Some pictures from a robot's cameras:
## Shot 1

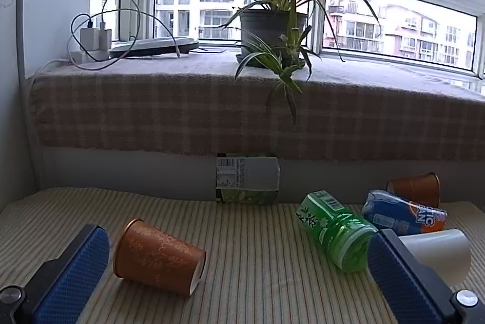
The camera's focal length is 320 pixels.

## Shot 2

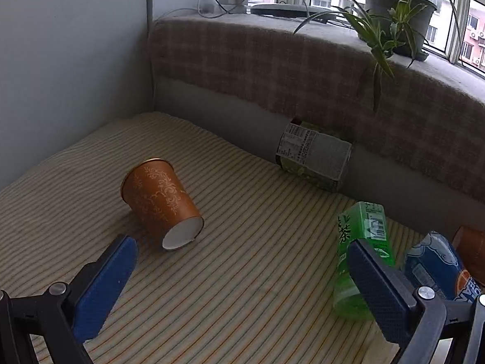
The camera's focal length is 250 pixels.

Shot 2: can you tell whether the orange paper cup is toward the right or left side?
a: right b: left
b
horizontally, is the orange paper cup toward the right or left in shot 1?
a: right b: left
b
